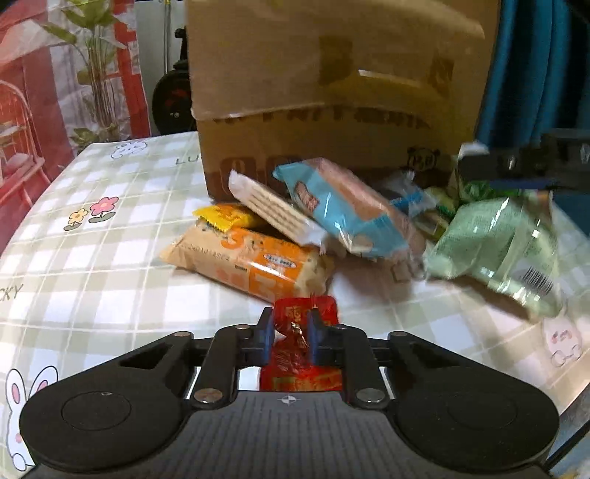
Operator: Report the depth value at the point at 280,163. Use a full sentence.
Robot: The point at 280,163 is at a depth of 26 centimetres.
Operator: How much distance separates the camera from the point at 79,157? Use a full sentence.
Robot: The depth of the point at 79,157 is 42 centimetres.
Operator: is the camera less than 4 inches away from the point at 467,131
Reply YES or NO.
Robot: NO
